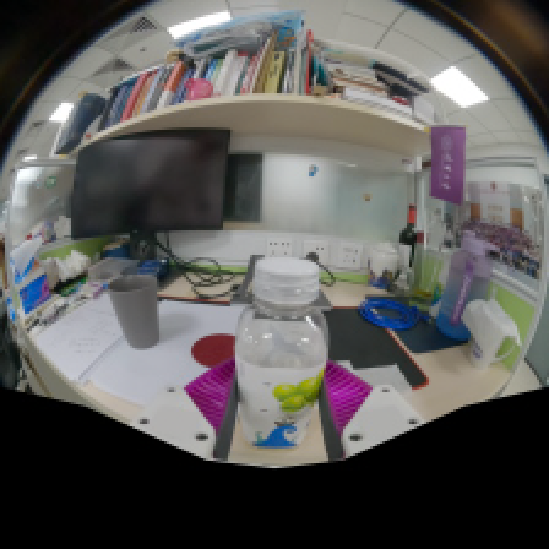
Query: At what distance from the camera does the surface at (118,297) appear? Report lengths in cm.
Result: Estimated at 22.8 cm.
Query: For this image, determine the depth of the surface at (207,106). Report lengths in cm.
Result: 36.3 cm or so.
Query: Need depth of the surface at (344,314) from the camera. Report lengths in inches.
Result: Around 17.8 in.
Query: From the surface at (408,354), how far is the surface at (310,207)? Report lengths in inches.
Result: Somewhere around 20.5 in.
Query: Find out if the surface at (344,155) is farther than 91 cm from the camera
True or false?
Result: False
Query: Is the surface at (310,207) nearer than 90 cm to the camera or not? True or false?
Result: True
